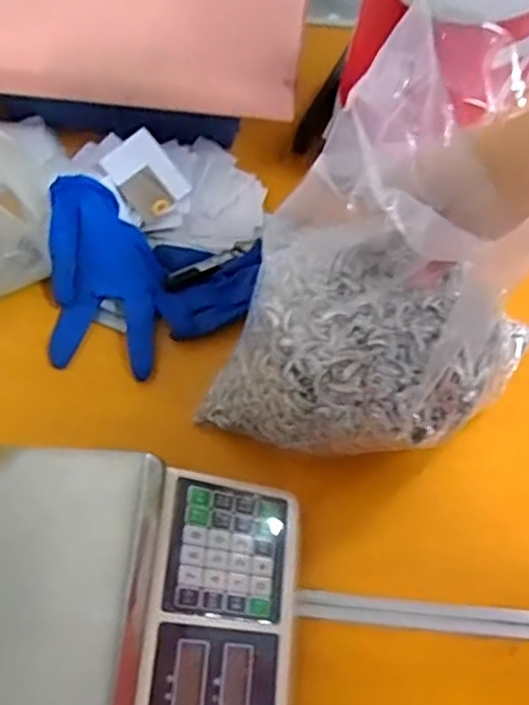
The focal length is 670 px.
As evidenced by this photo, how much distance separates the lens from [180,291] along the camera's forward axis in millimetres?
597

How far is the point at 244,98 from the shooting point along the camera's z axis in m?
0.58

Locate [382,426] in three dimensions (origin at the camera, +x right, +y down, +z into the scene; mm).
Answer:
(78, 49, 434)

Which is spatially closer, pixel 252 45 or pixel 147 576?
pixel 147 576

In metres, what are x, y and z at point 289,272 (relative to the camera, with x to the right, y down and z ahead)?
(0.018, -0.053, 0.465)

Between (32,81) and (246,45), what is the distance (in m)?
0.18

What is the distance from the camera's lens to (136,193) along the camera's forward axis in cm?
62.3

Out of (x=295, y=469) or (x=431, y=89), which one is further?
(x=295, y=469)

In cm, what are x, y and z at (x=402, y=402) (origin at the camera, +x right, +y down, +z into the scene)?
(9.0, 3.3, 43.0)

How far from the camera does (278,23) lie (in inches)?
24.76

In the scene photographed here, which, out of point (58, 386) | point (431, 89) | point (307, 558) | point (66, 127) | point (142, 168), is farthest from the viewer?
point (66, 127)

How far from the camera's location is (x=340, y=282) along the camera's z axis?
1.515ft

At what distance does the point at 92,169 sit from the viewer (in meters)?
0.63

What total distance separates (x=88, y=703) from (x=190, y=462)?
0.21 m

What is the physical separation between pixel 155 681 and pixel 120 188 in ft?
1.39

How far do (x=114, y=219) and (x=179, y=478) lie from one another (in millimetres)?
263

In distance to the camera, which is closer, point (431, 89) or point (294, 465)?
point (431, 89)

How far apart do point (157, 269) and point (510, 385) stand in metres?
0.32

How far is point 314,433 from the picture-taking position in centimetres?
45.5

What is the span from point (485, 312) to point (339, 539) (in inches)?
7.79

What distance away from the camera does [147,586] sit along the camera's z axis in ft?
1.29

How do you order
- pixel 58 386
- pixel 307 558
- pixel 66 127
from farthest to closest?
pixel 66 127
pixel 58 386
pixel 307 558

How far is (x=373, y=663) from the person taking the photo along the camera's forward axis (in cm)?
44.7
